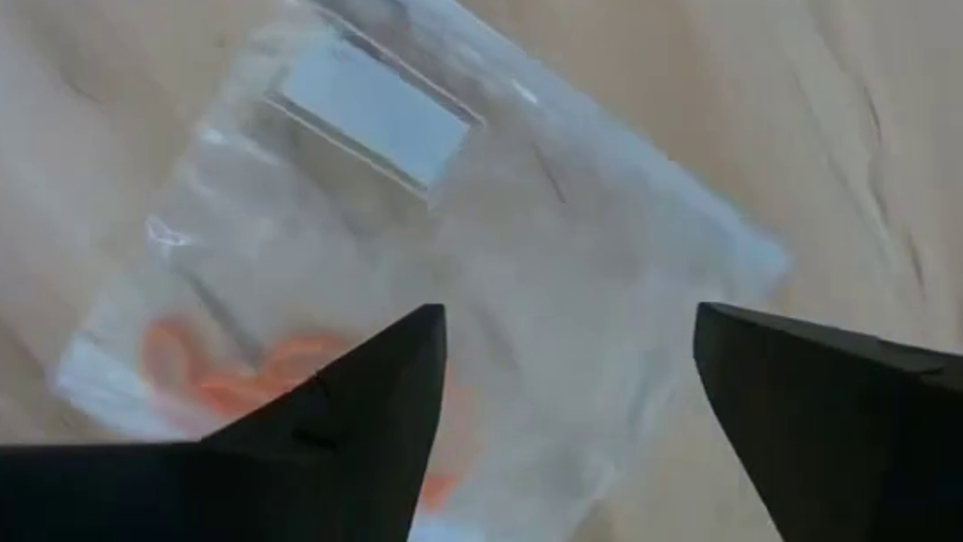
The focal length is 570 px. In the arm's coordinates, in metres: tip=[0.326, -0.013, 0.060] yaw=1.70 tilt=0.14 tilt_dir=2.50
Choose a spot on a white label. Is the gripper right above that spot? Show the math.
White label: at (341, 85)
Going straight down, the gripper lands at: (530, 235)
Error right in the picture ≈ -0.052 m
Error up in the picture ≈ 0.043 m
Picture right, in the arm's axes = (cos(yaw), sin(yaw)) = (cos(1.70), sin(1.70)) = (-0.129, 0.992)
Picture up, in the arm's axes = (-sin(yaw), cos(yaw)) = (-0.992, -0.129)
Move = error right * picture right + error up * picture up = -0.052 * (-0.129, 0.992) + 0.043 * (-0.992, -0.129) = (-0.036, -0.057) m
New position = tip + move = (0.326, -0.013) + (-0.036, -0.057) = (0.290, -0.070) m
Length of the move = sqrt((-0.036)^2 + (-0.057)^2) = 0.067 m
Lined up (within 0.02 m)? 0.067 >= 0.02, so no
